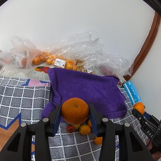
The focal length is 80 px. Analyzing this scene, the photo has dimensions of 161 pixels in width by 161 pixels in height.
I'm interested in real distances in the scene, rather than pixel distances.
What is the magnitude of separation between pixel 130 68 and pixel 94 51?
1.079 feet

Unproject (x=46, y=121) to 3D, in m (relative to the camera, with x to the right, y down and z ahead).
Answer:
(-0.035, 0.042, 0.064)

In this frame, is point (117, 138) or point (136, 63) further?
point (136, 63)

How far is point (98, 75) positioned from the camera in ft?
1.271

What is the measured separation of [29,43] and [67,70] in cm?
20.3

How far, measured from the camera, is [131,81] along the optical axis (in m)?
0.631

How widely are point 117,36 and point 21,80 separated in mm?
588

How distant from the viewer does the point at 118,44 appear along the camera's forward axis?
1.473 feet

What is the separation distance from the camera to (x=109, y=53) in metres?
0.345

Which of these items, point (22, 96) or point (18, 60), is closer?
point (22, 96)

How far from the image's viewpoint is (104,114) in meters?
0.230

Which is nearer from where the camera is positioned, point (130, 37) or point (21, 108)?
point (21, 108)

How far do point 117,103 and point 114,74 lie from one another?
20.4 cm

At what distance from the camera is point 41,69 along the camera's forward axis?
1.042ft

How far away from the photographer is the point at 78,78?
35.1 centimetres

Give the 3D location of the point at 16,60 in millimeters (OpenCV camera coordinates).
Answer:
(-265, -93, 229)

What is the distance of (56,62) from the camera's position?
1.179 feet
